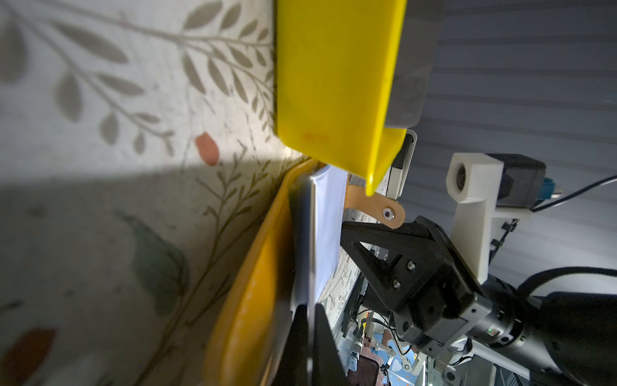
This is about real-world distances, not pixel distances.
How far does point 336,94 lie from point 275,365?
0.102 metres

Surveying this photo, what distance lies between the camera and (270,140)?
0.084 meters

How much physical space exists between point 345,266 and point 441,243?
0.131 m

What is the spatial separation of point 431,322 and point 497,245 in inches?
3.18

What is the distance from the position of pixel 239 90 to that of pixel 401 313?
0.198 metres

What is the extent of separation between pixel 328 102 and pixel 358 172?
0.022 meters

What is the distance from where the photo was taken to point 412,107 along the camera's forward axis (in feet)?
0.281

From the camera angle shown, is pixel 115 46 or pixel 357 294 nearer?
pixel 115 46

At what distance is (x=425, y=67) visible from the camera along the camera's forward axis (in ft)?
0.266

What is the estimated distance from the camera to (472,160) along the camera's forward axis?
152mm

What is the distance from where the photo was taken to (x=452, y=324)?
153 mm

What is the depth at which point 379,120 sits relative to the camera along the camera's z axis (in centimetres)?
5.7

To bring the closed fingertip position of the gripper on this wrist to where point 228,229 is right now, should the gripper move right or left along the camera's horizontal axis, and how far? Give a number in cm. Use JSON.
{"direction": "left", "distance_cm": 2.7}

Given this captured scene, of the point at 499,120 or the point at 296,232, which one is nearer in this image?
the point at 296,232

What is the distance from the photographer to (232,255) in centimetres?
8.0

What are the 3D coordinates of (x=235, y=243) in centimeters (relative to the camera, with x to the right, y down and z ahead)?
(-2.7, 1.7, 8.0)

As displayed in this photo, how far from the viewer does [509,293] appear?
0.180m

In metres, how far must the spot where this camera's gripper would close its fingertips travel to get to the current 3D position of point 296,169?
0.062

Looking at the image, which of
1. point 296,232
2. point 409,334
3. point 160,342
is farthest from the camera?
point 409,334

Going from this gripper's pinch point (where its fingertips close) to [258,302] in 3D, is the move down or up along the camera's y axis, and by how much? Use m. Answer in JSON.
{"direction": "up", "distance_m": 0.018}

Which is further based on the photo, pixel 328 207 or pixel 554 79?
pixel 554 79

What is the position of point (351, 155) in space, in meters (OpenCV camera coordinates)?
(0.013, -0.010, 0.065)

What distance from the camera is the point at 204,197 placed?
0.206 feet

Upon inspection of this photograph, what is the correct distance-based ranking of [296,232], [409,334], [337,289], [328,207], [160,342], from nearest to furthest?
[160,342] → [296,232] → [328,207] → [409,334] → [337,289]

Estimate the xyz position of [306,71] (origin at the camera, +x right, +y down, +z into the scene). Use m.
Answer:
(-0.001, -0.035, 0.068)

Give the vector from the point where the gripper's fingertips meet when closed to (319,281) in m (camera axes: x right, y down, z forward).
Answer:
(0.008, 0.004, 0.051)

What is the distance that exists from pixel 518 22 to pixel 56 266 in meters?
0.740
